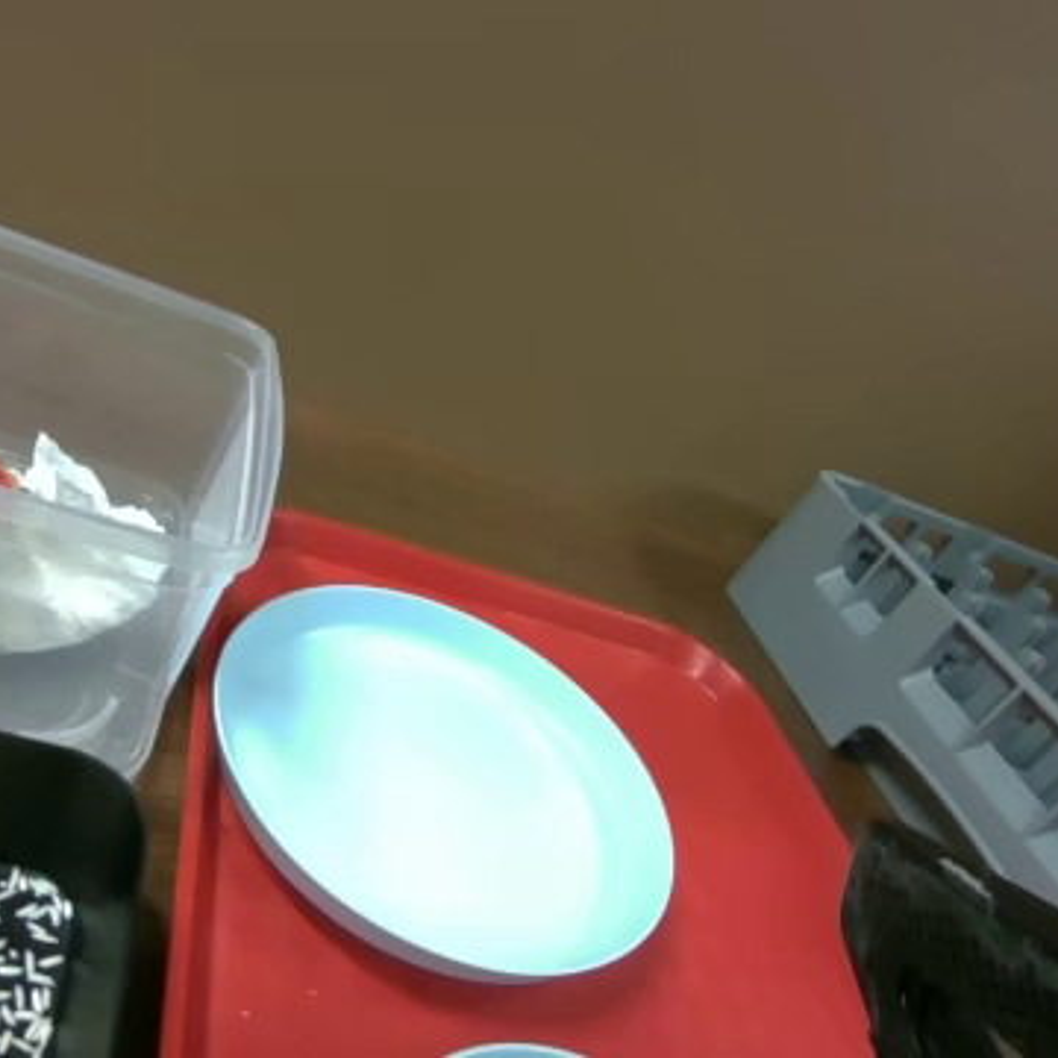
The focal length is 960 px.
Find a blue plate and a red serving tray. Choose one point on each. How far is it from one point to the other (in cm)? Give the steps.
Blue plate: pixel (442, 792), depth ≈ 36.3 cm
Red serving tray: pixel (736, 985), depth ≈ 34.2 cm
Difference in the image plane ≈ 12.4 cm
Depth difference = 36.3 − 34.2 = 2.1 cm
Distance = √(difference in the image plane² + depth difference²) = √(12.4² + 2.1²) = 12.6 cm
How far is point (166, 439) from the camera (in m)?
0.426
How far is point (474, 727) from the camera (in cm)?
40.2
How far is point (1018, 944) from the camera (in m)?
0.069
